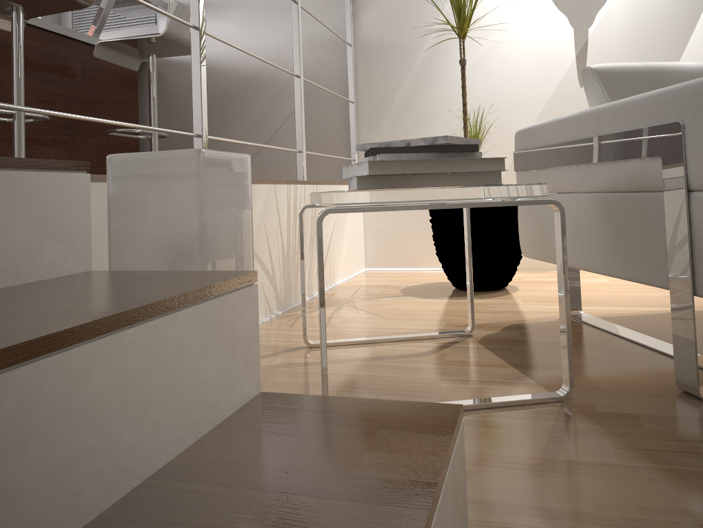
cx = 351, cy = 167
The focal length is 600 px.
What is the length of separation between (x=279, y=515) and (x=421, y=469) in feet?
0.44

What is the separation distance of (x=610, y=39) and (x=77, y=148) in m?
2.59

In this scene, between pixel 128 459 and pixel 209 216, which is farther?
pixel 209 216

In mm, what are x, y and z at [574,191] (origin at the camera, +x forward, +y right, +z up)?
(1494, 554, -59)

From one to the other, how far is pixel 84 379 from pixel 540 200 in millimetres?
862

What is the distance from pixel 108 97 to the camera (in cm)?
317

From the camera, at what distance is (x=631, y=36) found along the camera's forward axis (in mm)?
2762

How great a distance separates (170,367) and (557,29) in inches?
106

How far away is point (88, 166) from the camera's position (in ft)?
2.73

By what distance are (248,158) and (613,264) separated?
0.83 metres

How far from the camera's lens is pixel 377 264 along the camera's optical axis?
3.07 metres

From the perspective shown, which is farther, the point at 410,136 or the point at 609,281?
the point at 410,136

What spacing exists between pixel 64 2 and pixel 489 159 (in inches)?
68.8

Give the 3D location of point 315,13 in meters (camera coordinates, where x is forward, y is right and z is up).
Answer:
(3.21, -0.19, 0.82)

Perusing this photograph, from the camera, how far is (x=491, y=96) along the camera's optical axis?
2.93 m

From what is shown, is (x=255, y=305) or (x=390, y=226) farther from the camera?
(x=390, y=226)

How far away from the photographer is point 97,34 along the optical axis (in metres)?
3.19

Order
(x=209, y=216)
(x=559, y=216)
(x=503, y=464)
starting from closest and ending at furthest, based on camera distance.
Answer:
(x=503, y=464), (x=209, y=216), (x=559, y=216)

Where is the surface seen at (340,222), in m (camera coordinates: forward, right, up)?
(2.73, -0.05, -0.25)

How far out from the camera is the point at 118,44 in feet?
9.15

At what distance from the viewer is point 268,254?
6.47 feet

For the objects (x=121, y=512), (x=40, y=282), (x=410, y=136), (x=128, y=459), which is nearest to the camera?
(x=121, y=512)

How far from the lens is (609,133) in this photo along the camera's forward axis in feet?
4.35
